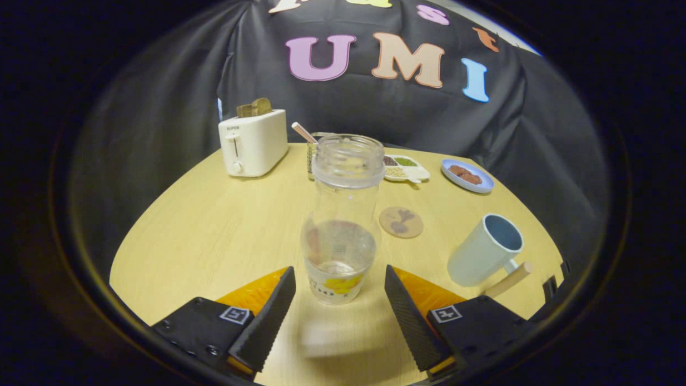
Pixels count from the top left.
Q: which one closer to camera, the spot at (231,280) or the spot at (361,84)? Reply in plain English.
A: The nearer one is the spot at (231,280).
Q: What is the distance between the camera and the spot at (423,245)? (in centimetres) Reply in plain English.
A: That's 26.1 centimeters.
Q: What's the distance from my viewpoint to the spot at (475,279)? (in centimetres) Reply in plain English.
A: Somewhere near 18.0 centimeters.
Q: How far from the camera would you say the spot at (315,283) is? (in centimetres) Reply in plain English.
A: Approximately 14.2 centimeters.
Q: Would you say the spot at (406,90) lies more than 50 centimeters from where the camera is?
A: Yes.
